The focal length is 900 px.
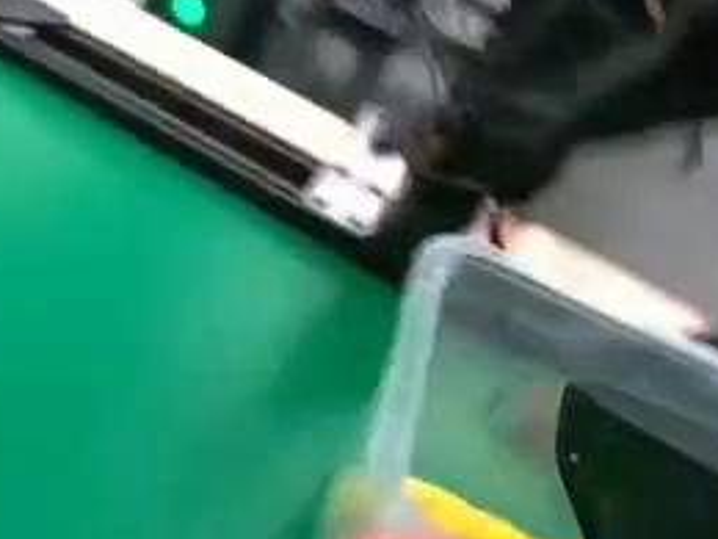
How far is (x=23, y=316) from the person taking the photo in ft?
1.57

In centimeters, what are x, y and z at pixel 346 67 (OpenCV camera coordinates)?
(-4.5, -59.0, 266.4)

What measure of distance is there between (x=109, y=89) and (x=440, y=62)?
225.7 cm

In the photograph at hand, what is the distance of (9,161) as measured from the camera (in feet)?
1.88

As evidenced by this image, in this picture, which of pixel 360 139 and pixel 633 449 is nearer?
pixel 633 449

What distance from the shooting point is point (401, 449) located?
0.32 meters

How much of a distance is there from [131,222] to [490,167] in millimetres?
231

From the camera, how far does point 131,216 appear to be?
586 mm

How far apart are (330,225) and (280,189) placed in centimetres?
4.8

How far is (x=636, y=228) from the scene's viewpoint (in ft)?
9.66

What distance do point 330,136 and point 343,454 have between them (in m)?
0.33

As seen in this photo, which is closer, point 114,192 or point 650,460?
point 650,460

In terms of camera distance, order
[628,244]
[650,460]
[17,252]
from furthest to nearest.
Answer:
[628,244] → [17,252] → [650,460]

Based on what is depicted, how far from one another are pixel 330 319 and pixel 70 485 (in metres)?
0.23

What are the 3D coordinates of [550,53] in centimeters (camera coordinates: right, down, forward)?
(9.0, -10.4, 45.9)

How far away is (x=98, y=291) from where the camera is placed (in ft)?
1.71

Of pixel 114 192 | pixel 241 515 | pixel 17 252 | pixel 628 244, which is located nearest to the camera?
pixel 241 515

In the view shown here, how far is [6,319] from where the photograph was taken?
1.551 feet

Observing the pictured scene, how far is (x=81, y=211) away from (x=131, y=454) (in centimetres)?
19.3

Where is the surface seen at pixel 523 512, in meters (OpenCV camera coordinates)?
(0.089, 0.136, 0.524)

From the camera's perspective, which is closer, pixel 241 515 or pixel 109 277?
pixel 241 515

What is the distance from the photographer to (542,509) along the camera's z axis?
0.53 meters

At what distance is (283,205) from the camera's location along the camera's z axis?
2.145 feet
